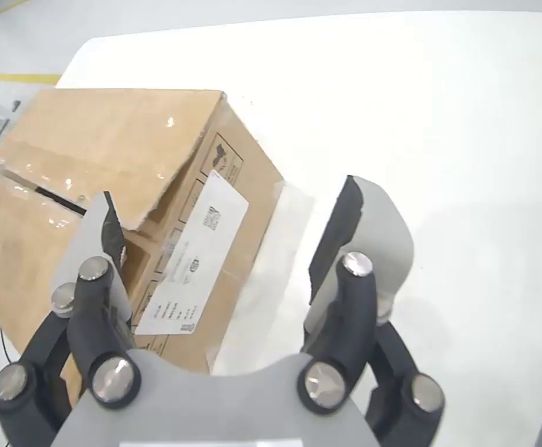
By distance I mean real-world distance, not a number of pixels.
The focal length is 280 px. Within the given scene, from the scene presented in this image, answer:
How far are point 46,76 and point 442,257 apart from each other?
9.641ft

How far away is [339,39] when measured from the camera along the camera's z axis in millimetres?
371

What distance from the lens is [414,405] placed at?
7.9 centimetres

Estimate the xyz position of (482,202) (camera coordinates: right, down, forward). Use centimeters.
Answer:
(18.8, -1.9, 27.0)

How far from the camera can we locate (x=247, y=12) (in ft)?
4.504

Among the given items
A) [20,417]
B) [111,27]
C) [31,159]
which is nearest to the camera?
[20,417]

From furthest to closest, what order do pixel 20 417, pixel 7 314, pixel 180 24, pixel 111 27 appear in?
pixel 111 27
pixel 180 24
pixel 7 314
pixel 20 417

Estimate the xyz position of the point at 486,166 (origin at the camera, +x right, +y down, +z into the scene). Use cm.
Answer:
(19.9, -5.3, 27.7)

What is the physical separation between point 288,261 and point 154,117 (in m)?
0.193

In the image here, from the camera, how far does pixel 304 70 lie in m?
0.375

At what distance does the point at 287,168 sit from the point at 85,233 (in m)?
0.269

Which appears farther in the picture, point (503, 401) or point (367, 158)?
point (367, 158)

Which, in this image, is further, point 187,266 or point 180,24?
point 180,24

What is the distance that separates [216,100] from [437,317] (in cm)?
24.8

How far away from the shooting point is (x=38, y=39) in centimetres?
228.2

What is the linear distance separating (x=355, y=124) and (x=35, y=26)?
13.167ft

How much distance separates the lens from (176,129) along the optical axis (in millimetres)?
196

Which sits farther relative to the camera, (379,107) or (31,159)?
(379,107)

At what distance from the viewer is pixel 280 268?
306 mm

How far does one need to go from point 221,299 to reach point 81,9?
3.288m

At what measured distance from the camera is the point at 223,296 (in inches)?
10.75

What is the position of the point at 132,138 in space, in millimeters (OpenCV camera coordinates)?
(-114, -69, 211)

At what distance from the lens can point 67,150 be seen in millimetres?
235
